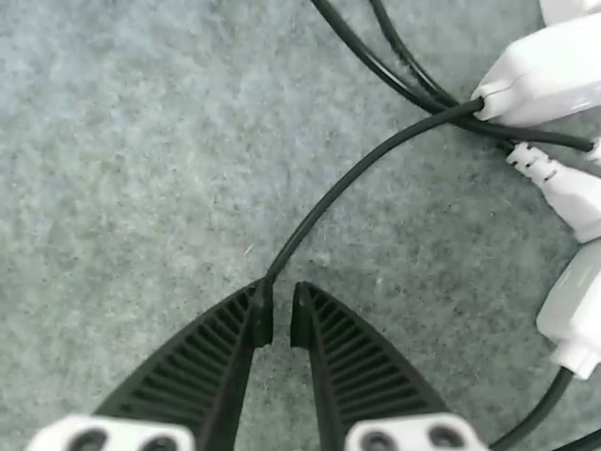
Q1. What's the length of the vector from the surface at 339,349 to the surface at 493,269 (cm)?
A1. 7.4 cm

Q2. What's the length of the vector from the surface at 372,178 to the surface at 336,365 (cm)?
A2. 7.0 cm

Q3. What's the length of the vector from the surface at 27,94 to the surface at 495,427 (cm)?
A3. 19.0 cm

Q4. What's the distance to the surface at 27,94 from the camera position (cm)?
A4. 14.2 cm

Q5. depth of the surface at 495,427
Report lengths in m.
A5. 0.141 m

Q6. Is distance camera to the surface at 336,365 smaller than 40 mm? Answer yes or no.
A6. no

